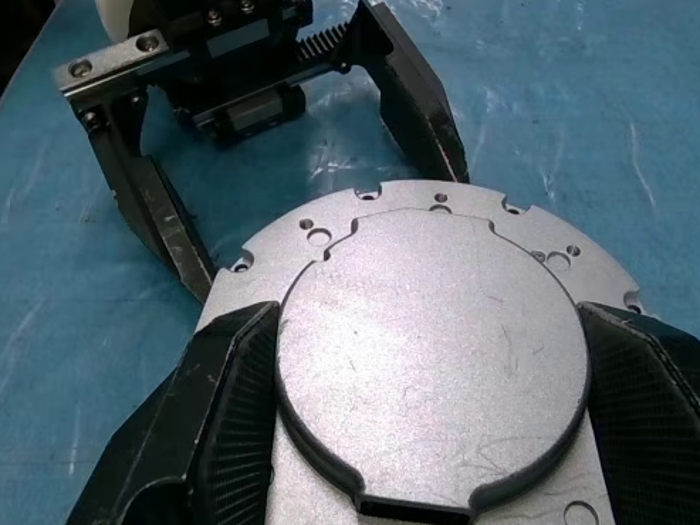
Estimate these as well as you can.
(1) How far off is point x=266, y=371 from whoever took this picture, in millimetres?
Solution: About 89 mm from the camera.
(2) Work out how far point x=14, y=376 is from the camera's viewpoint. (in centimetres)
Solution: Roughly 16 cm.
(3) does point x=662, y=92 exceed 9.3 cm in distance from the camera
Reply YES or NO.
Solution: YES
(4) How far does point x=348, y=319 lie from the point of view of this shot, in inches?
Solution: I'd estimate 4 in.
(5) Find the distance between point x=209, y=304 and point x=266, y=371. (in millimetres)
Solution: About 24 mm apart.
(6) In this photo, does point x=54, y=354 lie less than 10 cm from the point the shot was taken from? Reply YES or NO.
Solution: NO
